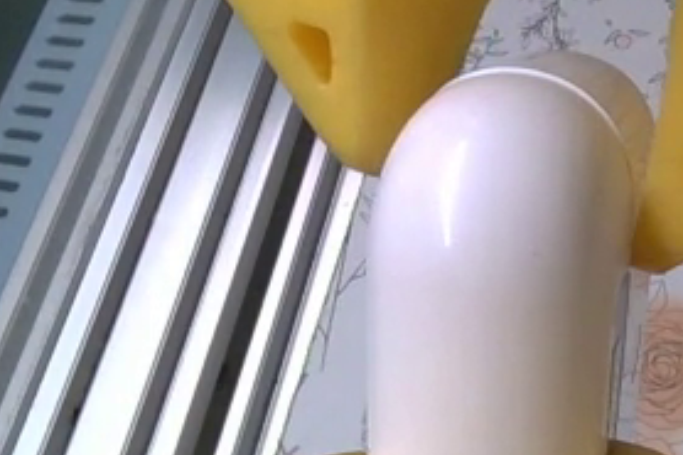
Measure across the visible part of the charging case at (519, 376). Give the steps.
Actual size: about 2.0 cm
Edges: (366, 358), (607, 387)
Size in pixels = sqrt((607 - 366)^2 + (387 - 358)^2) = 243 px
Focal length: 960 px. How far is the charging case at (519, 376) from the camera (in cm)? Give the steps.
Depth = focal length * actual size / size in pixels = 960 * 2.0 / 243 = 7.9 cm
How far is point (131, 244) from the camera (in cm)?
35.1
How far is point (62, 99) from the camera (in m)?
0.384
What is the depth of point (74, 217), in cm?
35.8
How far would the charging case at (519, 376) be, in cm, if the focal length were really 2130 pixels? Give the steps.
Depth = focal length * actual size / size in pixels = 2130 * 2.0 / 243 = 17.5 cm
